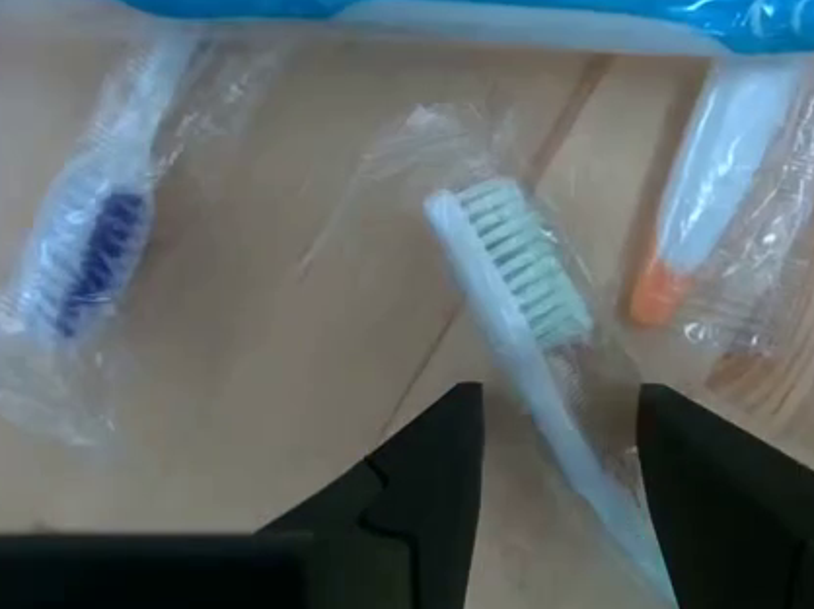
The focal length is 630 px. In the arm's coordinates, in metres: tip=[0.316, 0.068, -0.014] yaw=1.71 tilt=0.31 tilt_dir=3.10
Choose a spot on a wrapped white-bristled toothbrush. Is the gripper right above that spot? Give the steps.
Wrapped white-bristled toothbrush: at (515, 285)
Going straight down, the gripper lands at: (562, 406)
Error right in the picture ~ -0.009 m
Error up in the picture ~ 0.021 m
Picture right, in the arm's axes = (cos(yaw), sin(yaw)) = (cos(1.71), sin(1.71)) = (-0.139, 0.990)
Picture up, in the arm's axes = (-sin(yaw), cos(yaw)) = (-0.990, -0.139)
Move = error right * picture right + error up * picture up = -0.009 * (-0.139, 0.990) + 0.021 * (-0.990, -0.139) = (-0.020, -0.012) m
New position = tip + move = (0.316, 0.068) + (-0.020, -0.012) = (0.296, 0.056) m
Length of the move = sqrt((-0.020)**2 + (-0.012)**2) = 0.023 m
Lined up (within 0.02 m)? 0.023 >= 0.02, so no
